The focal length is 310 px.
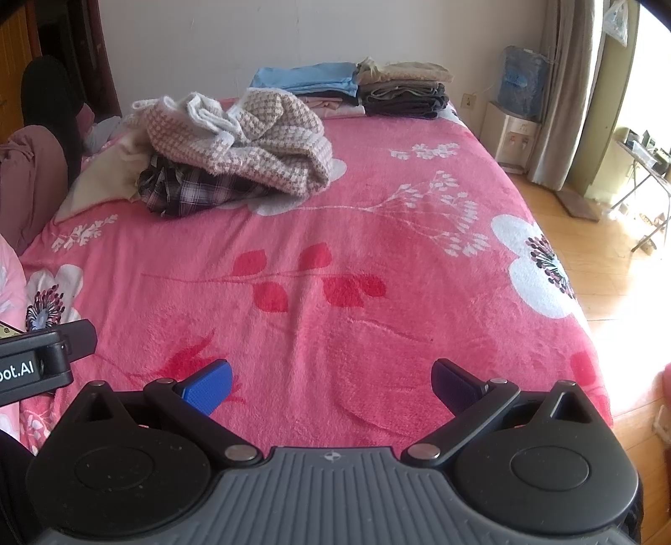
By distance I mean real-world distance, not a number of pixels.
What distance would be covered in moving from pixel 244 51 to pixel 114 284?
4.953 feet

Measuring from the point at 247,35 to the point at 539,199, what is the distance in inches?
68.75

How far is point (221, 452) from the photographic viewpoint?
6.0cm

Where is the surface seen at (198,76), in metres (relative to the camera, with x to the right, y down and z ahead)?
(-0.744, -1.195, 1.304)

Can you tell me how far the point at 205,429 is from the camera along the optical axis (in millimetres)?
68

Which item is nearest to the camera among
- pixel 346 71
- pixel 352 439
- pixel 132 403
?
pixel 132 403

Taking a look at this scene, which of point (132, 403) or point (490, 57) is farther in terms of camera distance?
point (490, 57)

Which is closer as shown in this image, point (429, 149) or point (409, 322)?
point (409, 322)

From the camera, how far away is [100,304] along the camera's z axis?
13.91 inches

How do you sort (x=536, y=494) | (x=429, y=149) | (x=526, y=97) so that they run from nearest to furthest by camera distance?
(x=536, y=494)
(x=429, y=149)
(x=526, y=97)

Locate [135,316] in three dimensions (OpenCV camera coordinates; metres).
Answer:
(-0.247, 0.026, 0.337)

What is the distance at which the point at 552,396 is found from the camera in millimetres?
76

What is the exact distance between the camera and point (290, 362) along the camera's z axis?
0.30 metres

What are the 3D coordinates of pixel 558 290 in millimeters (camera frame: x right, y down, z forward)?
(260, -6, 303)

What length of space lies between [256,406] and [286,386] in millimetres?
35

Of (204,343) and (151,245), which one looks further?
(151,245)

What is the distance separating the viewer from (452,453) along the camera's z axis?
6.0 cm

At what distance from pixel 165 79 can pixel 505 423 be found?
201.0 cm

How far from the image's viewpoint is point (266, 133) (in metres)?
0.42

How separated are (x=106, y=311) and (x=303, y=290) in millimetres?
271

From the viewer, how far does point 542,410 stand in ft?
0.23

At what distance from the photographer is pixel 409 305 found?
33.5cm

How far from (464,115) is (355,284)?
5.414ft
